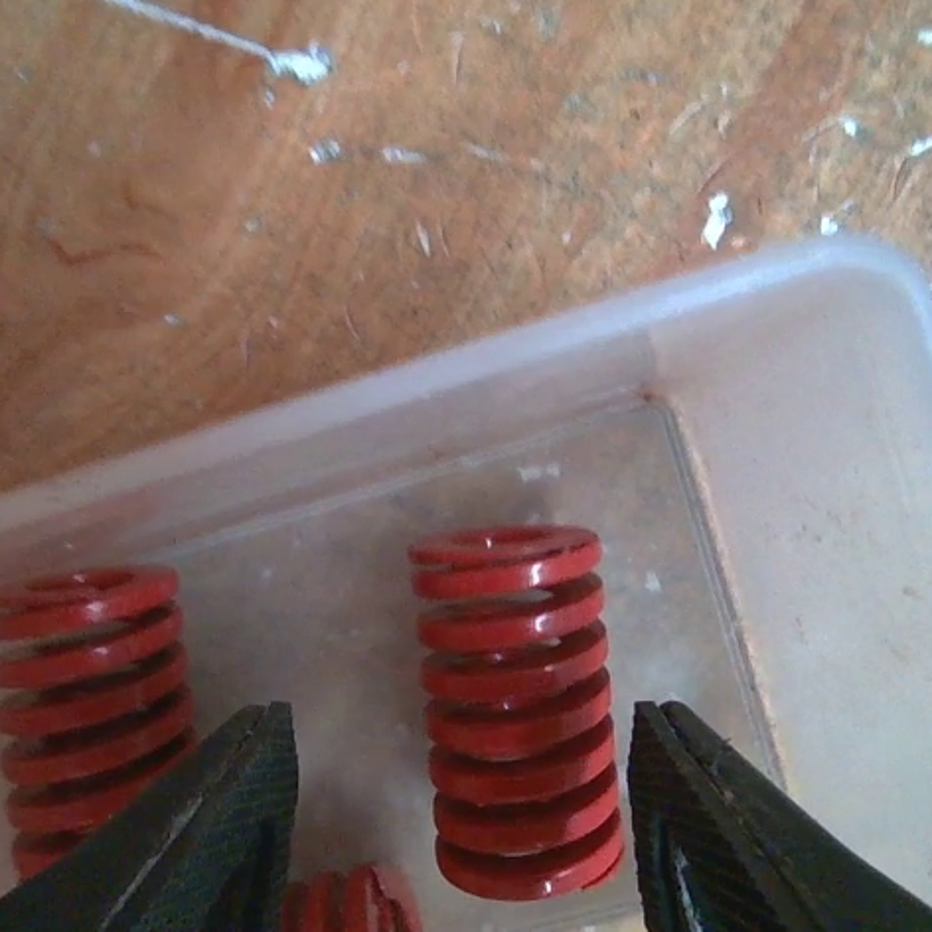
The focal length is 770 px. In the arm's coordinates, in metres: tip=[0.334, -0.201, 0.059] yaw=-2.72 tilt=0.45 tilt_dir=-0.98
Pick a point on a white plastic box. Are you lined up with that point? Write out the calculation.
White plastic box: at (753, 419)
Spot straight below the gripper: (469, 699)
Gap right in the image ≈ 0.047 m
Gap up in the image ≈ 0.041 m
Image right, in the arm's axes = (cos(yaw), sin(yaw)) = (cos(-2.72), sin(-2.72)) = (-0.912, -0.409)
Image up, in the arm's axes = (-sin(yaw), cos(yaw)) = (0.409, -0.912)
Move = gap right × image right + gap up × image up = 0.047 × (-0.912, -0.409) + 0.041 × (0.409, -0.912) = (-0.026, -0.057) m
New position = tip + move = (0.334, -0.201) + (-0.026, -0.057) = (0.308, -0.258) m
Length of the move = √((-0.026)² + (-0.057)²) = 0.063 m
Lined up (within 0.02 m)? 0.063 ≥ 0.02, so no
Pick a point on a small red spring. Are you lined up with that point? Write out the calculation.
Small red spring: at (522, 763)
Spot straight below the gripper: (469, 699)
Gap right in the image ≈ 0.007 m
Gap up in the image ≈ -0.010 m
Image right, in the arm's axes = (cos(yaw), sin(yaw)) = (cos(-2.72), sin(-2.72)) = (-0.912, -0.409)
Image up, in the arm's axes = (-sin(yaw), cos(yaw)) = (0.409, -0.912)
Move = gap right × image right + gap up × image up = 0.007 × (-0.912, -0.409) + (-0.010) × (0.409, -0.912) = (-0.010, 0.006) m
New position = tip + move = (0.334, -0.201) + (-0.010, 0.006) = (0.324, -0.195) m
Length of the move = √((-0.010)² + 0.006²) = 0.012 m
Lined up (within 0.02 m)? 0.012 < 0.02, so yes
